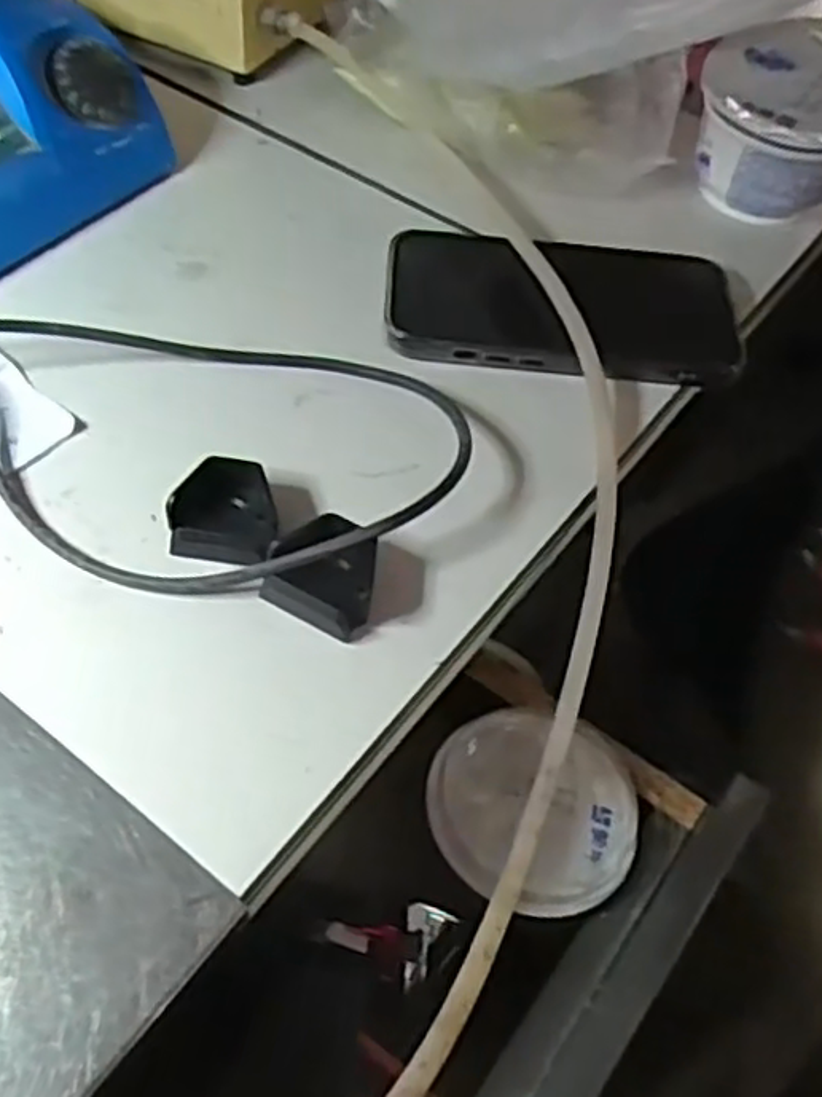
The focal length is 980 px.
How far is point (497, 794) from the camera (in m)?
0.40
